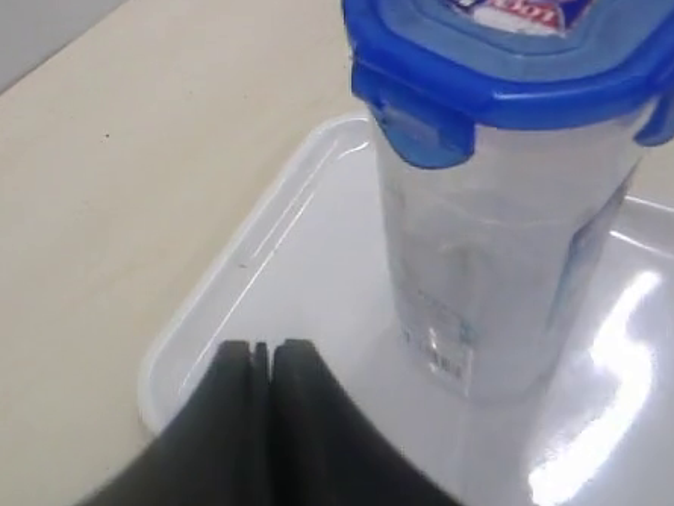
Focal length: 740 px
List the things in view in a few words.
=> Clear container with blue lid, white tray, pale surface, dark gripper fingers
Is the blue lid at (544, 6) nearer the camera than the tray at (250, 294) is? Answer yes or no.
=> yes
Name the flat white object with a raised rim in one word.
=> Tray
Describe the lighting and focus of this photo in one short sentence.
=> The photo is bright but a little soft, with a strong glare at the lower right.
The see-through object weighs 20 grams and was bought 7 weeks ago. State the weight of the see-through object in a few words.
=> 20 grams
